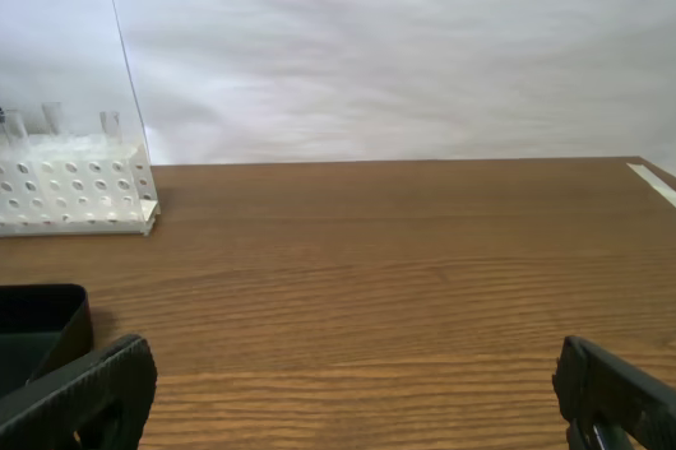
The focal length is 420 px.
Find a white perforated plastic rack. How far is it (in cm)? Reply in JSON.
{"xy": [54, 184], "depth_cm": 41.3}
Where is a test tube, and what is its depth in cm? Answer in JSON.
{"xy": [110, 116], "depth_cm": 55.4}
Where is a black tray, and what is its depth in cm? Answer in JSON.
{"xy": [19, 325], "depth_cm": 31.8}
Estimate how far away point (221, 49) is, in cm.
53.1
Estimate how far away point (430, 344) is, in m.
0.331
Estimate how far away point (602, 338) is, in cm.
34.1
